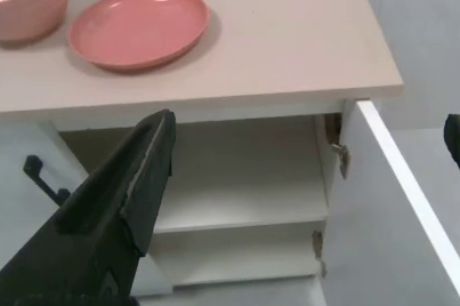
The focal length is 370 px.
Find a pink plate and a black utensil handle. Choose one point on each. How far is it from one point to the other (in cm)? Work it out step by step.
Pink plate: at (140, 26), depth: about 50.4 cm
Black utensil handle: at (33, 163), depth: about 47.8 cm
Offset across the image: about 22.5 cm
Depth offset = 50.4 - 47.8 = 2.6 cm
Distance = sqrt(offset across the image^2 + depth offset^2) = sqrt(22.5^2 + 2.6^2) = 22.6 cm
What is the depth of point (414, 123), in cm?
144.6
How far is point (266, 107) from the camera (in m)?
0.46
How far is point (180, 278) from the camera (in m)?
0.93
